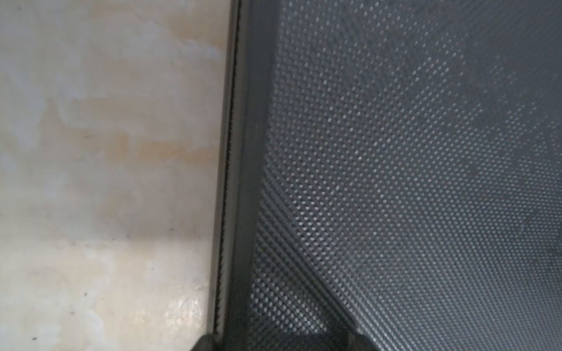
1. how far away is point (376,334) from the camera in this shot
Use inches. Reply in plain English.
It's roughly 4.3 in from the lens.
2. What is the distance between the camera and point (489,306)? Use inches. Reply in plain English.
Around 4.8 in.
3. I'd like the distance from the camera to point (460,11). Use inches. Reply in plain English.
Depth: 3.7 in.
4. What's the distance from my viewpoint to point (120,150)? Use inches. Reply in plain English.
Maybe 4.2 in.
5. Find the distance between point (112,214) and point (460,11). Use inches. Reply in plain English.
It comes to 5.9 in.
6. Say the depth of point (112,214). Use inches. Reply in plain English.
Close to 4.3 in.
7. How far off is point (53,292) from whoever took this picture? Use inches. Reply in plain English.
4.2 in, roughly.
8. depth from camera for point (95,278)
Use inches. Reply in plain English.
I'd estimate 4.4 in.
